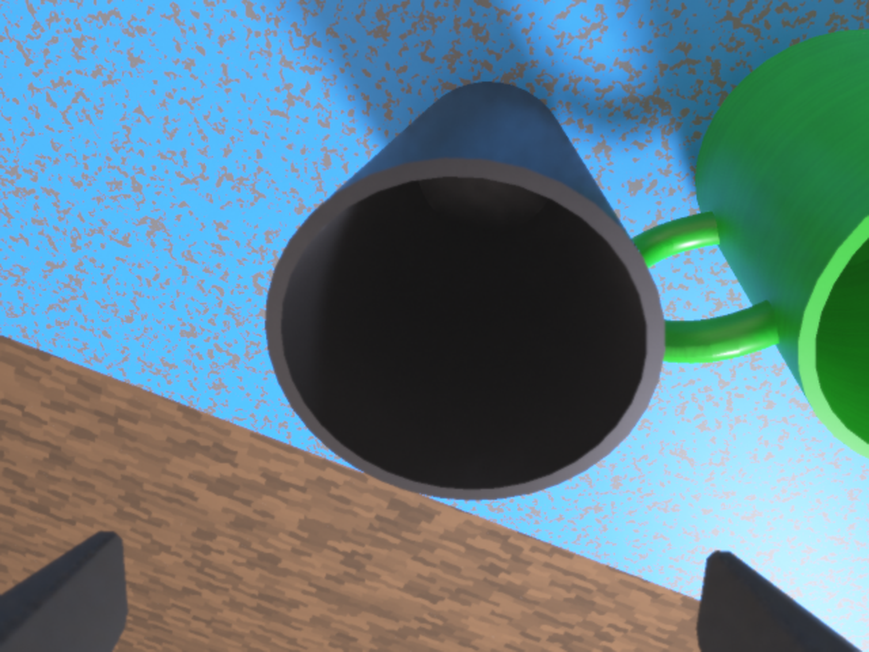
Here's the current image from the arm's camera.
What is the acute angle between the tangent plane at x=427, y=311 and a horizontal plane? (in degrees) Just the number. 84
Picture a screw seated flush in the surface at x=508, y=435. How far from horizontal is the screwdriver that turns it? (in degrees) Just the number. 6
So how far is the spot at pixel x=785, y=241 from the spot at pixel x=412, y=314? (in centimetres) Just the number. 9.0
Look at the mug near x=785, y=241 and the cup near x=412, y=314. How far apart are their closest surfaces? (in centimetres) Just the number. 0.6
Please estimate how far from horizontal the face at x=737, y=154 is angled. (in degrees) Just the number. 90
